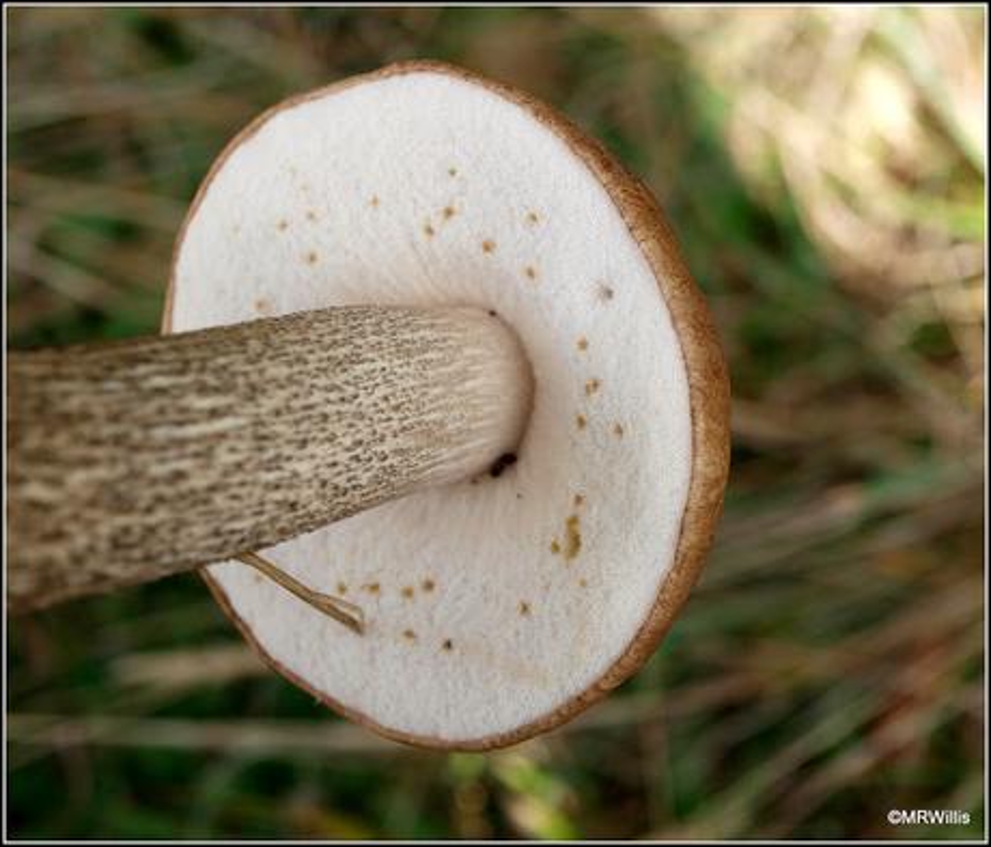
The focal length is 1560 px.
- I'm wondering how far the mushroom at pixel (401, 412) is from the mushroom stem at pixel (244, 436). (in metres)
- 0.025 m
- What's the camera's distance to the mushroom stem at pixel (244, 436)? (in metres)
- 0.166 m
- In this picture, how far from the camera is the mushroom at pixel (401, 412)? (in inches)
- 7.3 in
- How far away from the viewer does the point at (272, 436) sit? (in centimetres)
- 16.9 cm
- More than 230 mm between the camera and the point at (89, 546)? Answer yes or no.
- no
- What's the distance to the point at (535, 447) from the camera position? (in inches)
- 7.8 in
